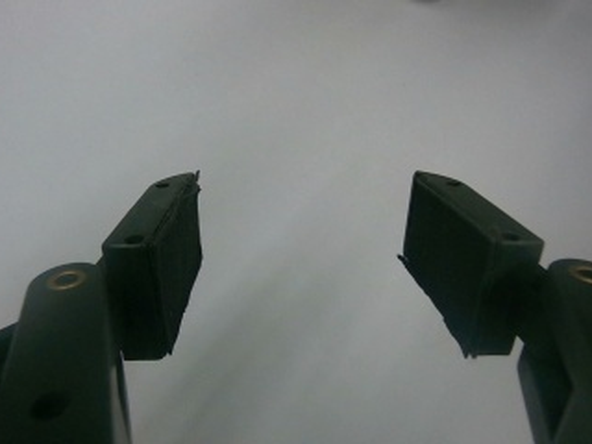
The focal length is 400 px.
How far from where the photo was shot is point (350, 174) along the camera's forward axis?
196 mm

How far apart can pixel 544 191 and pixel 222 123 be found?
0.169 metres

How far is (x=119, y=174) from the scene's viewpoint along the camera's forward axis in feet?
0.573

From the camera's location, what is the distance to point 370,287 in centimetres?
17.4

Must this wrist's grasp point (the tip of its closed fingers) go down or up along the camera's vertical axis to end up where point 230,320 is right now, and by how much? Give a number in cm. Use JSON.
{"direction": "down", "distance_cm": 4.4}

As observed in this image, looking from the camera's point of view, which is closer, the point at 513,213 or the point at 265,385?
the point at 265,385

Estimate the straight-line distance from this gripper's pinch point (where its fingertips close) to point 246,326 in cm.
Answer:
7.1

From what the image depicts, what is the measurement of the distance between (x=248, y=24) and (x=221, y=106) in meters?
0.060

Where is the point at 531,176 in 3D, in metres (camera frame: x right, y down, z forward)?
(0.124, -0.024, 0.215)

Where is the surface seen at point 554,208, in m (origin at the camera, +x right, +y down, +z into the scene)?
(0.131, -0.007, 0.209)

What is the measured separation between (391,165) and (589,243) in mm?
105

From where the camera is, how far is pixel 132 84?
0.195m

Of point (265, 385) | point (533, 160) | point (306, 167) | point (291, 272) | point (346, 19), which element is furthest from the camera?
point (346, 19)

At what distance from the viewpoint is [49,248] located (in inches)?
6.16

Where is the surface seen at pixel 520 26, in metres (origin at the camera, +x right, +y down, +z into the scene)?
(0.146, -0.127, 0.265)

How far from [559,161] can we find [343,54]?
0.132 meters

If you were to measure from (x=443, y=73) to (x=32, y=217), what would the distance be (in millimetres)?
224

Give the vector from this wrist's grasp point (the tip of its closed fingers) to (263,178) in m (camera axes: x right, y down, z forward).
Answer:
(-0.015, -0.016, 0.079)

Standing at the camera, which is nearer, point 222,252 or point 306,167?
point 222,252

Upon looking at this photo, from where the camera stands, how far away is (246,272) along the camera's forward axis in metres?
0.167

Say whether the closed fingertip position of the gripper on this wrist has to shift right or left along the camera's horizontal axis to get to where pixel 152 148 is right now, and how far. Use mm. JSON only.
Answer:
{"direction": "left", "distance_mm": 67}

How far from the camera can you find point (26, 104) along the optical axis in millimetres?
181

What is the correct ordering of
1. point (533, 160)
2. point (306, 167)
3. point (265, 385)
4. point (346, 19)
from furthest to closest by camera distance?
point (346, 19)
point (533, 160)
point (306, 167)
point (265, 385)

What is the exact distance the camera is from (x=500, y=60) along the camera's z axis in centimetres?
24.9

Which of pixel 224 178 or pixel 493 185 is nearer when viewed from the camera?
pixel 224 178

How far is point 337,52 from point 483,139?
0.093 metres

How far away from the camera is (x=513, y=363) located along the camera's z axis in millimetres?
171
